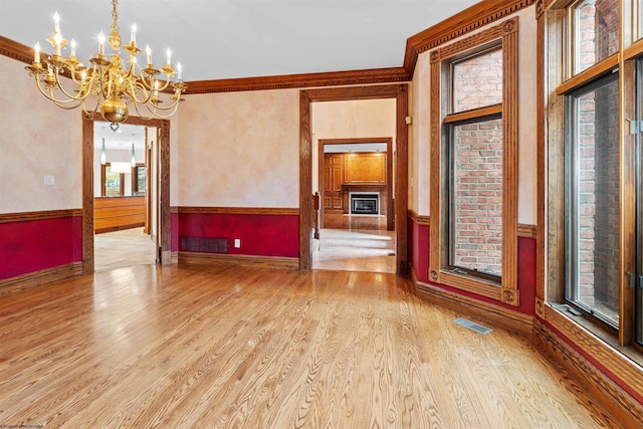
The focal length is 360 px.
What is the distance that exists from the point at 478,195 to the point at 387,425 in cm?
231

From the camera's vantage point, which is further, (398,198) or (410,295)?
(398,198)

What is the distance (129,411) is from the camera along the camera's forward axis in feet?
5.80

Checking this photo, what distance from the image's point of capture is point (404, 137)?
462 centimetres

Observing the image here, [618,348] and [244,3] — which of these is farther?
[244,3]

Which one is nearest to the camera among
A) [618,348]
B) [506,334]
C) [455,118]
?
[618,348]

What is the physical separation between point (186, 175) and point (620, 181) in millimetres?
4967

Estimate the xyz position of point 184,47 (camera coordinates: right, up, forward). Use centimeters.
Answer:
(-149, 181, 389)

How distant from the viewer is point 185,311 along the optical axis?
3217 mm

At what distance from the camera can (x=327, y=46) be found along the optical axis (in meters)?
3.91

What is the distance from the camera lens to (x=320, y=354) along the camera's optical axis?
2.40 m

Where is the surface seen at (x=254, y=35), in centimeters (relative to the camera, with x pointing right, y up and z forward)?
(-67, 181, 362)

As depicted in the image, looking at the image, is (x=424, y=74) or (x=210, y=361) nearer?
(x=210, y=361)

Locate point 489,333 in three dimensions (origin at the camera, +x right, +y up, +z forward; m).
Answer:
(1.30, -0.92, 2.77)

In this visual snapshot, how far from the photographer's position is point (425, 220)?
12.0 feet

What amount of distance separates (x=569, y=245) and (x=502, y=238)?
0.54 metres

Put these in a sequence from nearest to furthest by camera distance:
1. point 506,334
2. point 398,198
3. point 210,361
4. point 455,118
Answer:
point 210,361 < point 506,334 < point 455,118 < point 398,198

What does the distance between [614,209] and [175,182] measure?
199 inches

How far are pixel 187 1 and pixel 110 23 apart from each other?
0.93m

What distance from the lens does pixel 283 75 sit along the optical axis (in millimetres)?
4836

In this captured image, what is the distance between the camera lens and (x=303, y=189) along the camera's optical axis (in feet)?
16.2

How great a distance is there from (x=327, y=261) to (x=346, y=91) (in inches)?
98.2

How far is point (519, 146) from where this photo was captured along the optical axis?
2766mm
